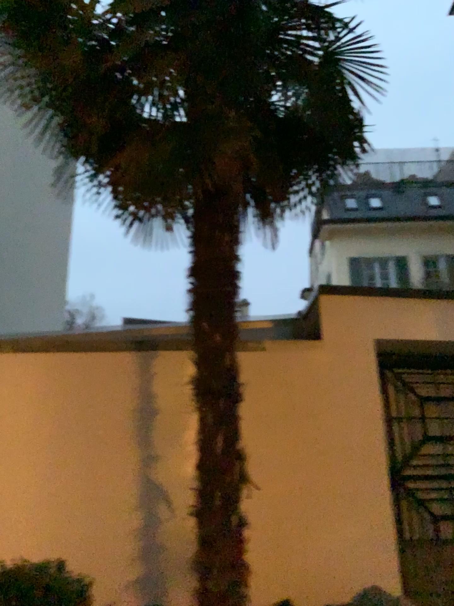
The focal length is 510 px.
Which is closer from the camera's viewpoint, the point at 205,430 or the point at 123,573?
the point at 205,430

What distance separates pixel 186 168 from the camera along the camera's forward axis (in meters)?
3.01

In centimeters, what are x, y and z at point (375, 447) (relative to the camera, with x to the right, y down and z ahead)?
(110, 110, 372)

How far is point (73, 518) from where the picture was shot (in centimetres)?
339

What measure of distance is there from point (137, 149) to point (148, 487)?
89.6 inches

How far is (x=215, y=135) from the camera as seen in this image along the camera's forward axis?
2.95 metres

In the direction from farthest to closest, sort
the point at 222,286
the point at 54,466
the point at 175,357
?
the point at 175,357 → the point at 54,466 → the point at 222,286

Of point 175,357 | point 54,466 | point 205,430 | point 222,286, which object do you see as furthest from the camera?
point 175,357

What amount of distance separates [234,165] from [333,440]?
208 centimetres

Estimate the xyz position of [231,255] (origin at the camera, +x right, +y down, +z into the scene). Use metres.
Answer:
(0.04, -0.27, 3.31)

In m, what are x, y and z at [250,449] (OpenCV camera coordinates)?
(0.18, 1.11, 3.68)

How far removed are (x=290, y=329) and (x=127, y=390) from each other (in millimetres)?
1328

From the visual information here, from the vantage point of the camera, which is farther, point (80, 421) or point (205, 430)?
point (80, 421)

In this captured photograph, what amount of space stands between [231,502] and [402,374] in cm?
215

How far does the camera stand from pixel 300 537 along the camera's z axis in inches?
137

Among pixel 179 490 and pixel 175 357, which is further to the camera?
pixel 175 357

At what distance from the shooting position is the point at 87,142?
3.37m

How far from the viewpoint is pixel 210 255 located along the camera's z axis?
3311 mm

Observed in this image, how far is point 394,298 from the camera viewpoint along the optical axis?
4.16m

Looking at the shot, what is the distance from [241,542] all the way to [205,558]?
0.70 feet

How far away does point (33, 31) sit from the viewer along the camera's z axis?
3.63 metres

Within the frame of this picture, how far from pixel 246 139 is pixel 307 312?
1.61 m

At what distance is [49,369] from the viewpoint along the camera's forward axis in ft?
12.3
